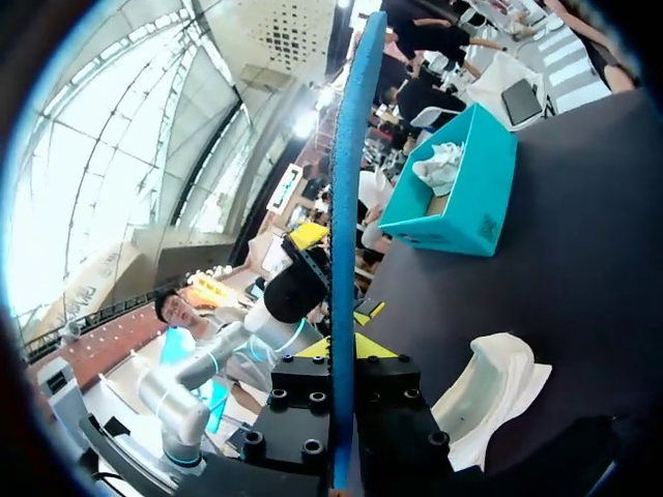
excess range of the spot at pixel (232, 274) relative to the pale grey-and-white shoe seen at (440, 167) (meters) ... 5.7
the spot at pixel (448, 279) vs the spot at pixel (181, 120) farther ... spot at pixel (181, 120)
the spot at pixel (381, 273) vs the spot at pixel (222, 263) nearer camera ... spot at pixel (381, 273)
range offset the spot at pixel (185, 279) behind the spot at pixel (457, 354) (meters) ... 4.7
dist the spot at pixel (457, 354) to the pale grey-and-white shoe seen at (440, 167) (meters) ... 0.4
dist the spot at pixel (222, 263) to the spot at pixel (448, 279) (meters) ... 7.6
